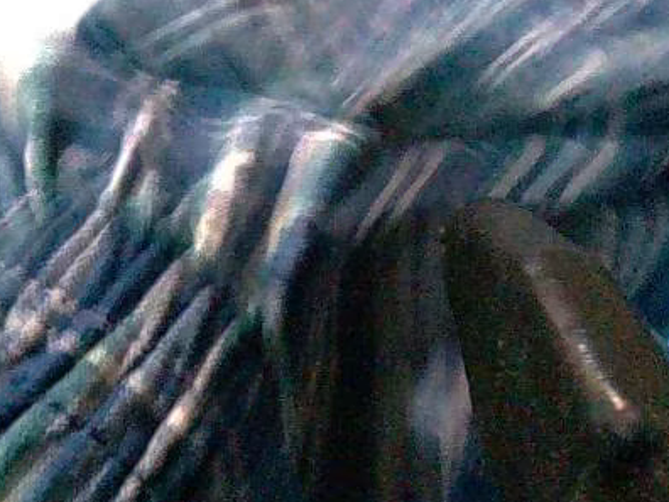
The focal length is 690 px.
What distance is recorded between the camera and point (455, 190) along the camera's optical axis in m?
0.11

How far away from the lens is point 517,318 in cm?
7.4

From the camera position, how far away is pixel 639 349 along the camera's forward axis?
67mm

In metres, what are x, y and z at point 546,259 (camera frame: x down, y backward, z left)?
(0.001, -0.074, -0.022)

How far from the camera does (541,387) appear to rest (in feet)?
0.24

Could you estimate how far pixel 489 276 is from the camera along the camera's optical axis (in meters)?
0.08

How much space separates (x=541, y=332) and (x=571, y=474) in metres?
0.01

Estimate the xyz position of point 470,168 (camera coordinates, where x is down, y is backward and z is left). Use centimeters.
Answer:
(-1.4, -11.3, -2.2)

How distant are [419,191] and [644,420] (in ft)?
0.17

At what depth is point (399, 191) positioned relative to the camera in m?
0.10

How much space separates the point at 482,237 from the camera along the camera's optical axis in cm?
8.2

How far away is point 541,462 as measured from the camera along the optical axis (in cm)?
7.4

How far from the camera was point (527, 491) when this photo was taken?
0.250 feet

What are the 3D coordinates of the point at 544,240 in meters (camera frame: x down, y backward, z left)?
(-0.001, -0.078, -0.023)

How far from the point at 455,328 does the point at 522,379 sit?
19 millimetres
